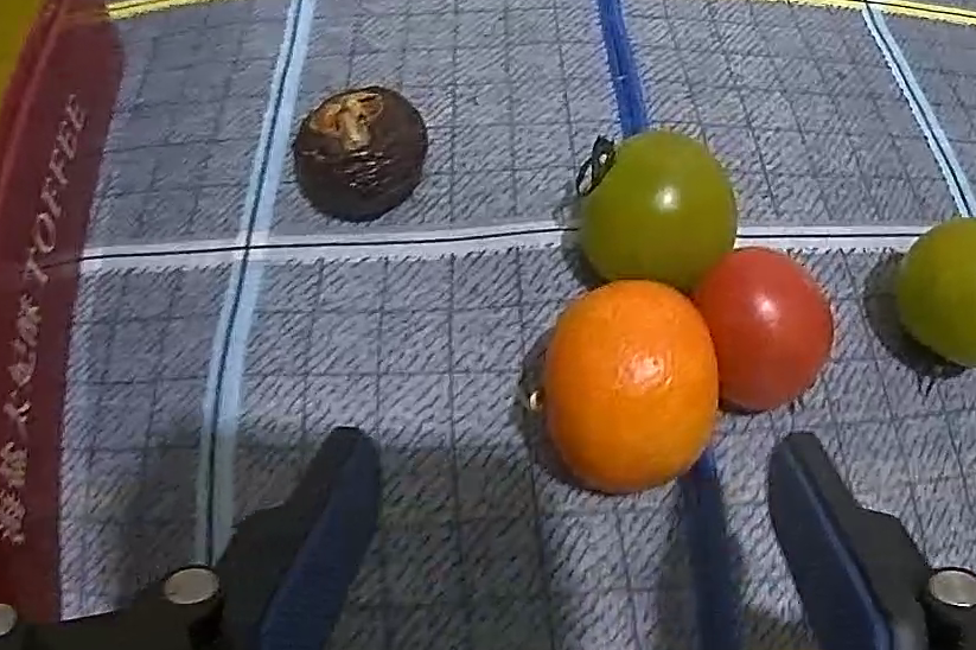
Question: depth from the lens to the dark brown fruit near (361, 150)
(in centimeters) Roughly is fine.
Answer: About 17 centimeters from the camera.

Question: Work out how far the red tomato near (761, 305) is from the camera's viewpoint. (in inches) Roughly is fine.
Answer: Somewhere near 6 inches.

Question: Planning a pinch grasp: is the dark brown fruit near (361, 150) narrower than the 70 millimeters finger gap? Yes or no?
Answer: yes

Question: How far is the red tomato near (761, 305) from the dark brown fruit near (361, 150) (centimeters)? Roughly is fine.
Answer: My estimate is 10 centimeters.

